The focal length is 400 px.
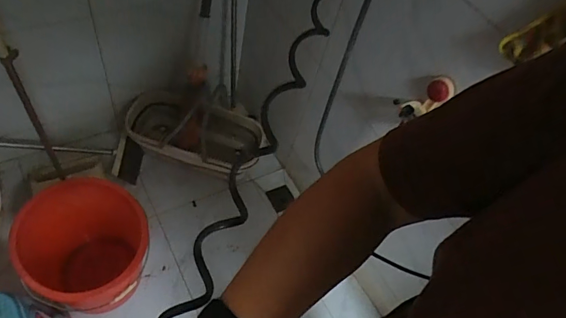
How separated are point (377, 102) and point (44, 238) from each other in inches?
39.69

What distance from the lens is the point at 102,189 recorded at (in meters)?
1.109

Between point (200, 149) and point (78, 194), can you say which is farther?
point (200, 149)

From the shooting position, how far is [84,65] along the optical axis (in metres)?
1.322

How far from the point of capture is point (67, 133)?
1458 millimetres

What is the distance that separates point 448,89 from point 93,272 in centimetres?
112.7

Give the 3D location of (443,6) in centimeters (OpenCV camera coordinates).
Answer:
(30.7, -29.5, 84.6)

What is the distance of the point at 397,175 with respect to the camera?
12.53 inches

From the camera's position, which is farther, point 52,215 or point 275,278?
point 52,215

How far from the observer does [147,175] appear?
59.13 inches

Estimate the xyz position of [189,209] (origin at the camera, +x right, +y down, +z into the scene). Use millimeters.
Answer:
(-352, 188, 1458)

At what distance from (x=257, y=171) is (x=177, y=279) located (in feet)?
1.574

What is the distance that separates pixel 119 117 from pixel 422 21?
3.857 feet

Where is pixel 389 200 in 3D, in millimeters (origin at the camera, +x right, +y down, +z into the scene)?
(80, 33, 321)

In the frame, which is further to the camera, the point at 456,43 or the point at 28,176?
the point at 28,176

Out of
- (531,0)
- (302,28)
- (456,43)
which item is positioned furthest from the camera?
(302,28)

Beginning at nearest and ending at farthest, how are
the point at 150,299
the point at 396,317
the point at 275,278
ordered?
1. the point at 275,278
2. the point at 396,317
3. the point at 150,299

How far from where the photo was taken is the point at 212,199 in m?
1.501

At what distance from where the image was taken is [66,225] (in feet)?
3.699

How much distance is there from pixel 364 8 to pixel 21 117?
3.552 feet

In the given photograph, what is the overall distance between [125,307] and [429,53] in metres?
1.127

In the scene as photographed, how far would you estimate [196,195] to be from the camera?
1.519 m

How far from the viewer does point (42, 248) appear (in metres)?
1.121
